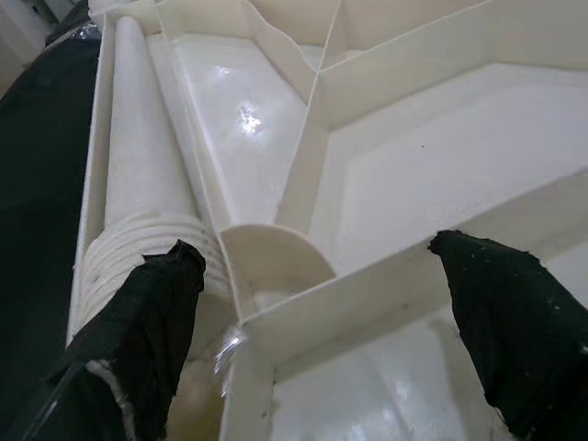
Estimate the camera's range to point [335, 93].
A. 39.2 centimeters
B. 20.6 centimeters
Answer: B. 20.6 centimeters
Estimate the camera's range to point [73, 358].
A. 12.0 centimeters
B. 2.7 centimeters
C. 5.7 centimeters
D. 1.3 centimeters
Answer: C. 5.7 centimeters
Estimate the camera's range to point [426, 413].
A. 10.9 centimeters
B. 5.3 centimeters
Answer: A. 10.9 centimeters
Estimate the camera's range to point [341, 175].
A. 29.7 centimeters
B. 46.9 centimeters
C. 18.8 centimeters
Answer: C. 18.8 centimeters
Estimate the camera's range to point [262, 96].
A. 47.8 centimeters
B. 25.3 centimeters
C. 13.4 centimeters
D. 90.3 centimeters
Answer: B. 25.3 centimeters
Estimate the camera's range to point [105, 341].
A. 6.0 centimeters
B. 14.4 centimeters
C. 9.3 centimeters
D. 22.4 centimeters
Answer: A. 6.0 centimeters
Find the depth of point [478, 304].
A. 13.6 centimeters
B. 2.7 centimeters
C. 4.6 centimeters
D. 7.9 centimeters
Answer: D. 7.9 centimeters
